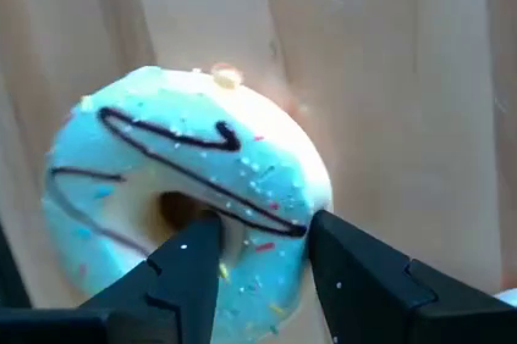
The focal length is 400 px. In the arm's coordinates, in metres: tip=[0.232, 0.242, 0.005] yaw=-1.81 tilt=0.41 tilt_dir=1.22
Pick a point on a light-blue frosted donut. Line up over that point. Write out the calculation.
Light-blue frosted donut: pixel (183, 200)
Spot straight below the gripper: (271, 225)
Offset right in the picture ≈ -0.024 m
Offset up in the picture ≈ 0.006 m
Picture right, in the arm's axes = (cos(yaw), sin(yaw)) = (cos(-1.81), sin(-1.81)) = (-0.237, -0.972)
Picture up, in the arm's axes = (-sin(yaw), cos(yaw)) = (0.972, -0.237)
Move = offset right · picture right + offset up · picture up = -0.024 · (-0.237, -0.972) + 0.006 · (0.972, -0.237) = (0.012, 0.022) m
New position = tip + move = (0.232, 0.242) + (0.012, 0.022) = (0.244, 0.264) m
Distance to move = √(0.012² + 0.022²) = 0.025 m
Lined up to begin with (within 0.02 m)? 0.025 ≥ 0.02, so no
